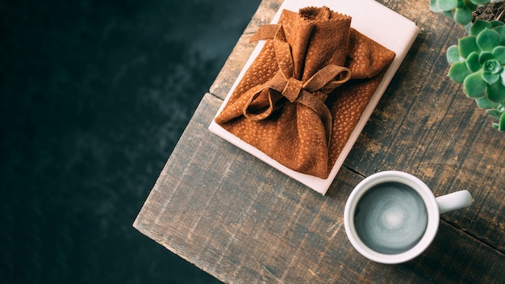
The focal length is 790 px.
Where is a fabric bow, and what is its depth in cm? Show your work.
Location: (293, 84)
Endpoints: (251, 40), (330, 113)
Size in pixels = √((330 - 251)² + (113 - 40)²) = 108 px
Physical size ≈ 10.1 cm
Distance = focal length × physical size / size in pixels = 790 × 10.1 / 108 = 73.9 cm
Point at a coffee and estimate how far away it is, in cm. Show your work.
Location: (390, 218)
Endpoints: (356, 232), (423, 204)
Size in pixels = √((423 - 356)² + (232 - 204)²) = 73 px
Physical size ≈ 6.8 cm
Distance = focal length × physical size / size in pixels = 790 × 6.8 / 73 = 73.6 cm
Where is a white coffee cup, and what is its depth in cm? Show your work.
Location: (395, 216)
Endpoints: (345, 229), (471, 197)
Size in pixels = √((471 - 345)² + (229 - 197)²) = 130 px
Physical size ≈ 12.0 cm
Distance = focal length × physical size / size in pixels = 790 × 12.0 / 130 = 72.9 cm
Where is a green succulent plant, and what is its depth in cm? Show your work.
Location: (481, 66)
Endpoints: (474, 22), (495, 127)
Size in pixels = √((495 - 474)² + (127 - 22)²) = 107 px
Physical size ≈ 8.3 cm
Distance = focal length × physical size / size in pixels = 790 × 8.3 / 107 = 61.3 cm
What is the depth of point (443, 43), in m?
0.79
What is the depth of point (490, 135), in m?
0.78
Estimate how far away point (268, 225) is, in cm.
80.6
